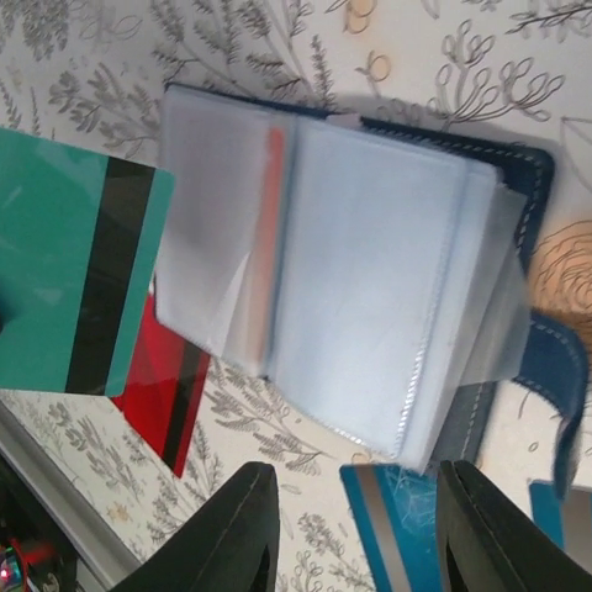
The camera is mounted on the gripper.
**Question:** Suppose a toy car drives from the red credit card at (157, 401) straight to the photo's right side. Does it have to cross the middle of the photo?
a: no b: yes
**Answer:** b: yes

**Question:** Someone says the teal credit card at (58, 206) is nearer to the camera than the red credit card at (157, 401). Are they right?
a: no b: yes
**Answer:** b: yes

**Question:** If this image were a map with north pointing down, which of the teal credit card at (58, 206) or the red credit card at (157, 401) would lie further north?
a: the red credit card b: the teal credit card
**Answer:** a: the red credit card

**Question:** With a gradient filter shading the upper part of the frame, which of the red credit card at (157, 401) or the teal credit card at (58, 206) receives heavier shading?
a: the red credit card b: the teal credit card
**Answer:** b: the teal credit card

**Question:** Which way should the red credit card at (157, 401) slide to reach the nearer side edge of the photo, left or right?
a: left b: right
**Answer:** a: left

